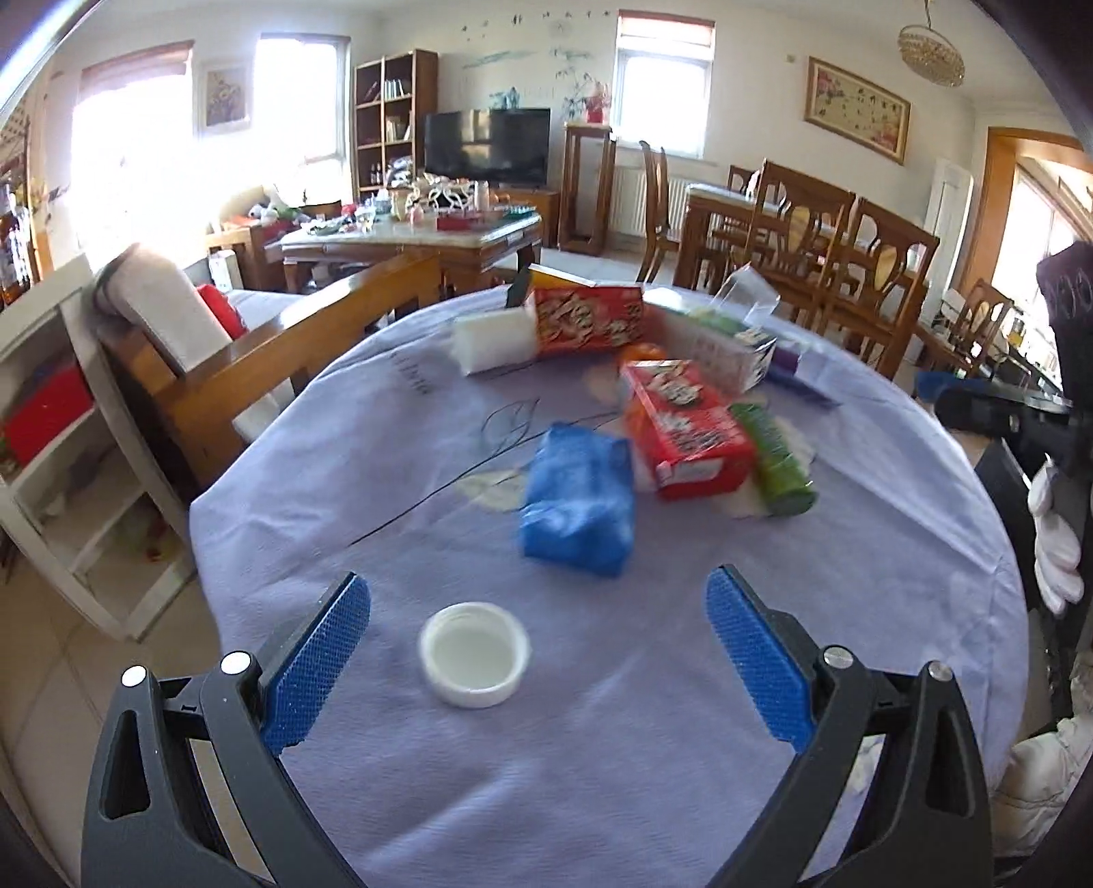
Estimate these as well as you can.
In image terms, the vertical direction the white bottle cap at pixel column 475, row 654 must move to reach the red carton at pixel column 688, row 426 is up.
Moving the white bottle cap at pixel column 475, row 654 over to the white-and-blue carton at pixel column 718, row 348 requires a horizontal shift in the frame to the right.
If the robot picked up the white block at pixel column 494, row 339, it would carry it to the white-and-blue carton at pixel column 718, row 348 by moving it to the right in the frame.
The depth of the white block at pixel column 494, row 339 relative to the white bottle cap at pixel column 475, row 654, from the camera's perspective: farther.
